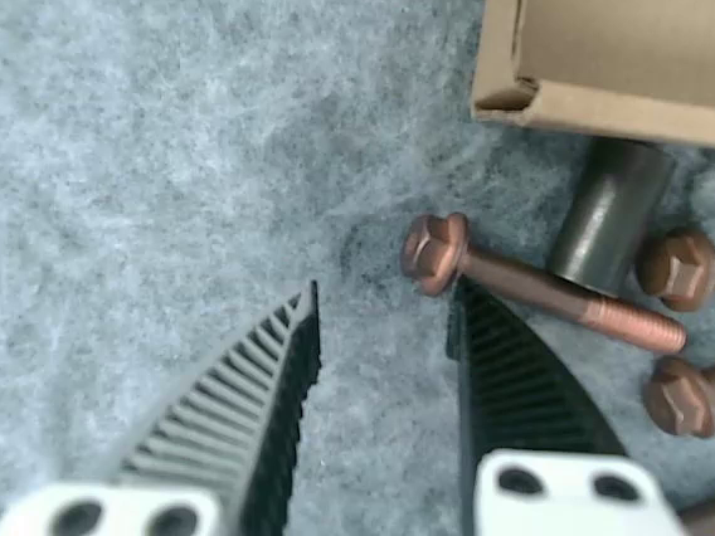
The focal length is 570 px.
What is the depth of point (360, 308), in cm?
14.0
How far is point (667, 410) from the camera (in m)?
0.14
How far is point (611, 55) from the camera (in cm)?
13.0
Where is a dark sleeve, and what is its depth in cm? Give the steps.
Pixel: (608, 228)
Edge pixels: (575, 199), (646, 225)
Apparent span = sqrt((646 - 575)**2 + (225 - 199)**2) = 76 px
Actual span ~ 1.6 cm
Distance = focal length * actual span / apparent span = 570 * 1.6 / 76 = 12.0 cm
